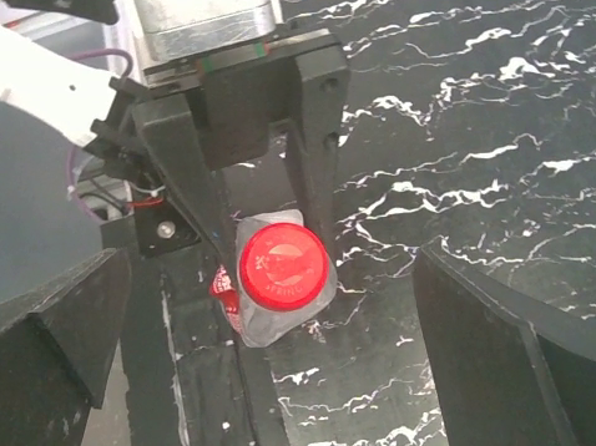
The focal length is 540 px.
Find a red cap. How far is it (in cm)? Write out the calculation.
Location: (282, 258)
Endpoints: (240, 267), (327, 267)
Size in the image = 327 - 240 = 87 px
Actual size ~ 3.1 cm
Distance from the camera = focal length * actual size / size in the image = 540 * 3.1 / 87 = 19.2 cm
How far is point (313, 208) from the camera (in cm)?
26.4
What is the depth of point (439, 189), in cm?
56.9
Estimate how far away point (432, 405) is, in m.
0.491
